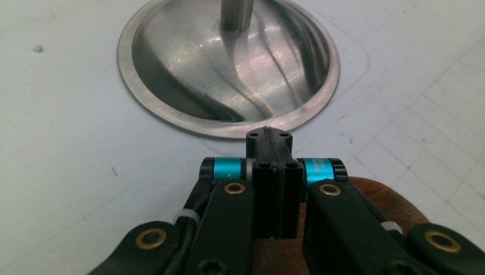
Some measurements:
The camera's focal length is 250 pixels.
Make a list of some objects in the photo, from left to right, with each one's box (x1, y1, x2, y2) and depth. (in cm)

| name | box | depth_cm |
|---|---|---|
| round metal stand | [118, 0, 340, 139] | 15.3 |
| brown wooden disc | [253, 178, 428, 275] | 9.8 |

